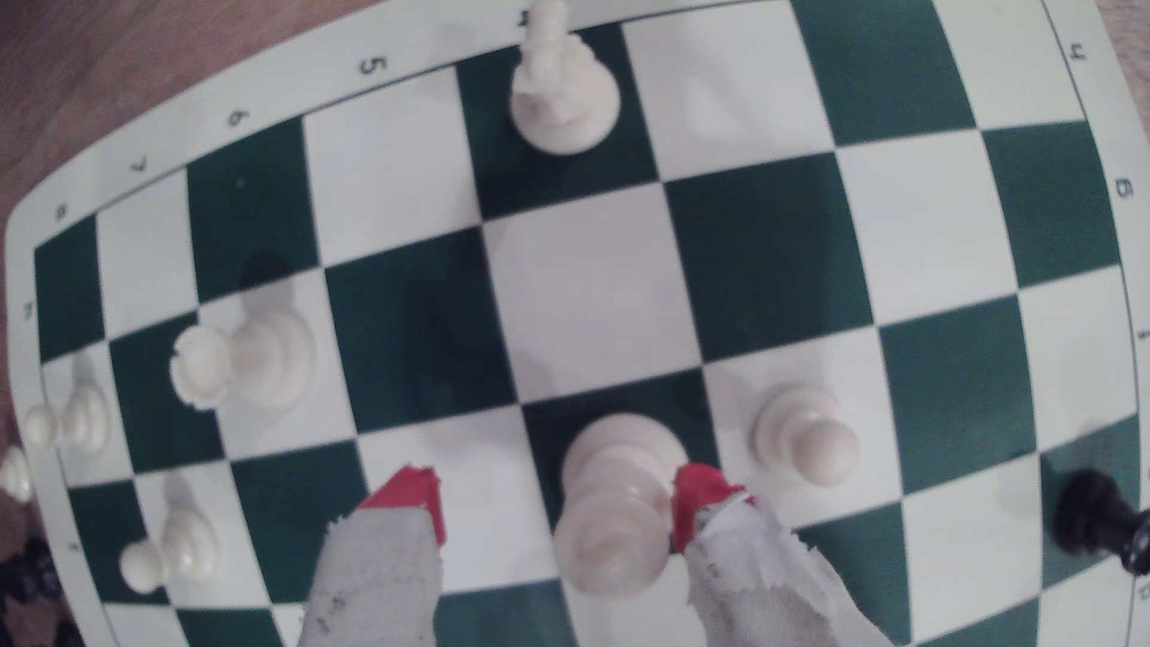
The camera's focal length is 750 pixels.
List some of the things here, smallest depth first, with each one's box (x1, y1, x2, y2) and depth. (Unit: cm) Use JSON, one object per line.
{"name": "white chess piece", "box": [554, 413, 688, 597], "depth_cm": 10.3}
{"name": "white chess piece", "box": [752, 387, 861, 486], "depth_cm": 12.3}
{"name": "white chess piece", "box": [510, 0, 620, 155], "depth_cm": 12.6}
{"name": "black chess piece", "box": [1054, 470, 1150, 576], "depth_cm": 12.8}
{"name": "white chess piece", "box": [170, 310, 314, 410], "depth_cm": 13.6}
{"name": "green white chessboard", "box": [6, 0, 1150, 647], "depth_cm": 14.4}
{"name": "white chess piece", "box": [119, 507, 220, 595], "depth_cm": 14.4}
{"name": "white chess piece", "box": [22, 382, 111, 455], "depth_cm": 14.7}

